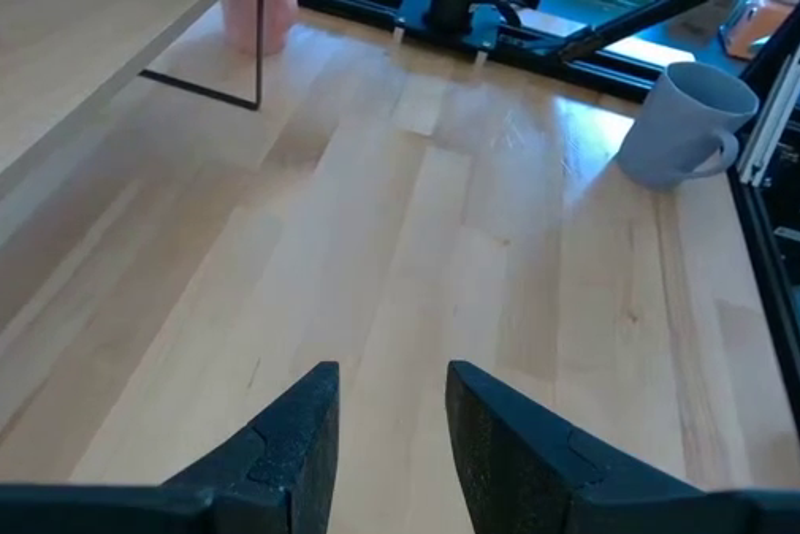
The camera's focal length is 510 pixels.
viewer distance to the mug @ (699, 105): 45.8 cm
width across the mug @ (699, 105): 9.8 cm
